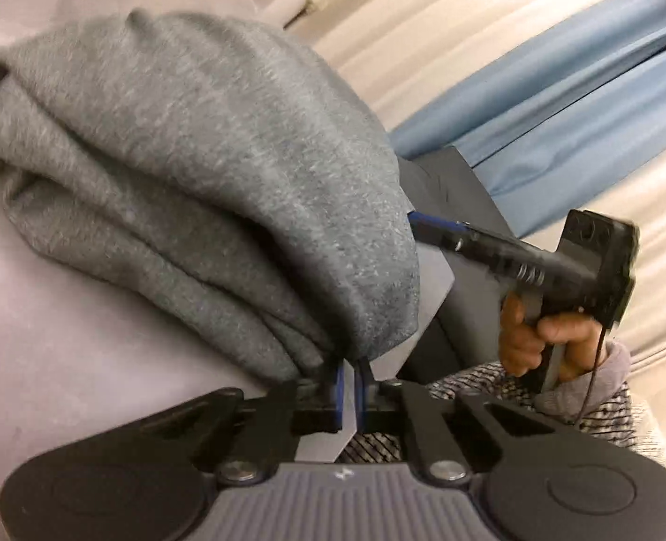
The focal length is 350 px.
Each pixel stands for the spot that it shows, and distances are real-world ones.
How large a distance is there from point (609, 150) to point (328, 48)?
4.541ft

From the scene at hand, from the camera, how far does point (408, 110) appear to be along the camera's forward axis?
139.3cm

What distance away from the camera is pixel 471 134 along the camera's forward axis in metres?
1.362

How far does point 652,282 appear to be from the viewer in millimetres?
1115

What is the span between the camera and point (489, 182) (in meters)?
1.385

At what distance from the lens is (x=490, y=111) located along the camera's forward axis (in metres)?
1.291

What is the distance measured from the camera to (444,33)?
123.1cm

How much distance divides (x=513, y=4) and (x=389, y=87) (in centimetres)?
72.5

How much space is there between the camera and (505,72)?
1.175 metres

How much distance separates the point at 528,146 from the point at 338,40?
1007 millimetres

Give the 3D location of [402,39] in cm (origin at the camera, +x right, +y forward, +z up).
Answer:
(29.8, 131.8, 104.5)

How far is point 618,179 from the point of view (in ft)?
3.679

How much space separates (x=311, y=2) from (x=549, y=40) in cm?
113.4

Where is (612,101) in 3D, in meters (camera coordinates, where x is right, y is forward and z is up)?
(1.203, 1.040, 0.768)

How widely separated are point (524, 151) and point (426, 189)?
1.936 ft

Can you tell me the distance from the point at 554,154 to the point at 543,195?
19.1 centimetres

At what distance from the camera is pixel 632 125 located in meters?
1.027

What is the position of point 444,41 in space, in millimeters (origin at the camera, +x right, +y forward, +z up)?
(470, 1241, 1005)
